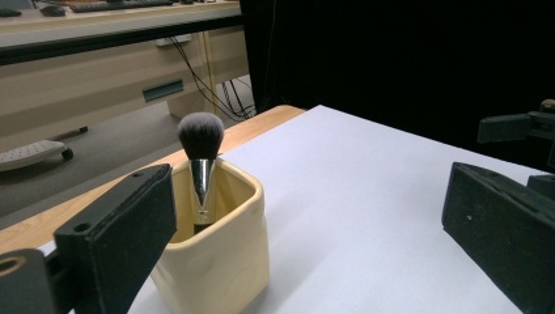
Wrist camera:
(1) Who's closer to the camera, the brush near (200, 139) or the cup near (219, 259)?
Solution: The cup
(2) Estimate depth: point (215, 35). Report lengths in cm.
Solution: 147.6 centimetres
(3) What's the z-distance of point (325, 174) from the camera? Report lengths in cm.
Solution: 39.5 centimetres
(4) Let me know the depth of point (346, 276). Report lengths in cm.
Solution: 26.2 centimetres
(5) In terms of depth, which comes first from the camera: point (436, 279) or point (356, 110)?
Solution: Point (436, 279)
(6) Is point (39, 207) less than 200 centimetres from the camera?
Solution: Yes
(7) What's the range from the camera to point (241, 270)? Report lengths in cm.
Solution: 20.8 centimetres
